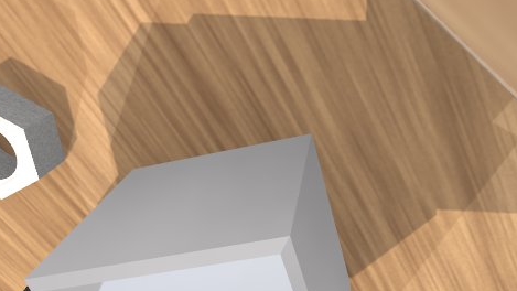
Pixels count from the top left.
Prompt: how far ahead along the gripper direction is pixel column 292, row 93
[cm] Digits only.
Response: 0.5

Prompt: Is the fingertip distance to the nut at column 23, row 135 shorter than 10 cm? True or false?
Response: True.

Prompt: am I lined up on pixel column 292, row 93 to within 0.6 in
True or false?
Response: False.

